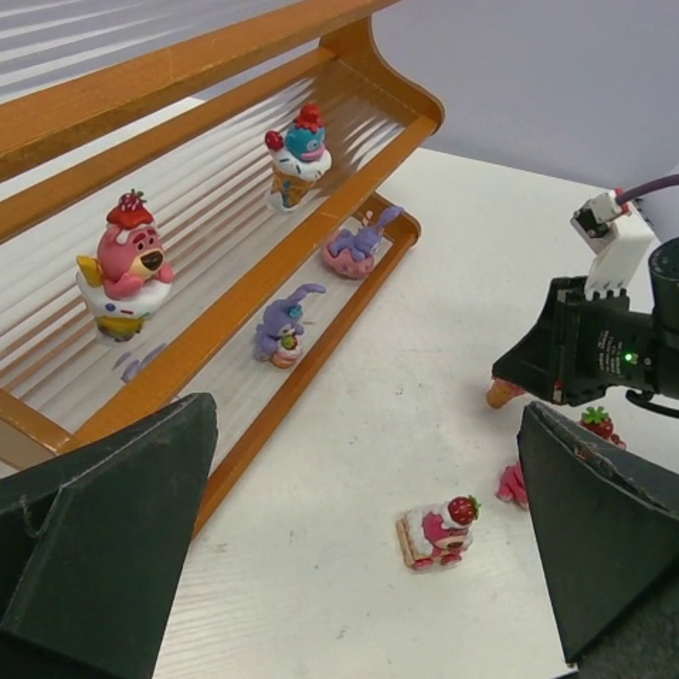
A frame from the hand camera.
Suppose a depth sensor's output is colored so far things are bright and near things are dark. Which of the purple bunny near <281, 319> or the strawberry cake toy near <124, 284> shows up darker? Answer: the strawberry cake toy
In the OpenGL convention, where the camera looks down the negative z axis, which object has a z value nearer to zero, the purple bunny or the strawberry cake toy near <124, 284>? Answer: the strawberry cake toy
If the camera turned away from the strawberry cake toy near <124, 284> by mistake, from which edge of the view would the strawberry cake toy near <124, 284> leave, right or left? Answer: left
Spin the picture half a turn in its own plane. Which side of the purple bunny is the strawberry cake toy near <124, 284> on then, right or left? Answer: right
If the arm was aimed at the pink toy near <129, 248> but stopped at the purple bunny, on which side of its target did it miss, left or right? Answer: right
